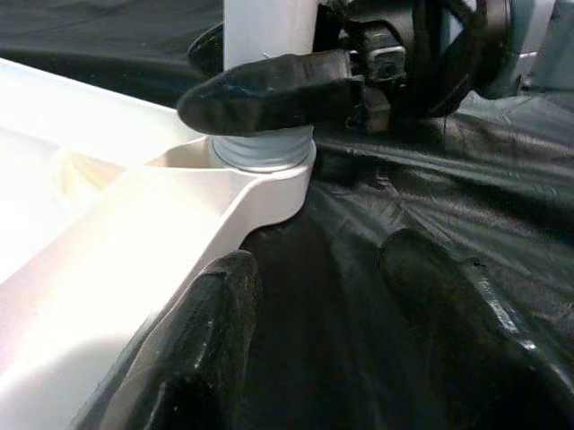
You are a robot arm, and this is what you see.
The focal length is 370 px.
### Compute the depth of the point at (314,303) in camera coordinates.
6.2 inches

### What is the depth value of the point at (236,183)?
6.4 inches

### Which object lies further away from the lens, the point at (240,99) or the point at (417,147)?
the point at (417,147)

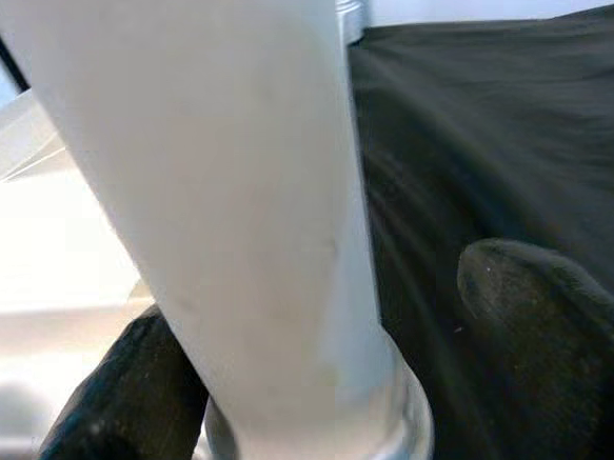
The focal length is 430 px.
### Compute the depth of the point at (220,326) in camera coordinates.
2.4 inches

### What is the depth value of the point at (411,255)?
9.8 inches

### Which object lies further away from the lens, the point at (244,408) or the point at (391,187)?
the point at (391,187)

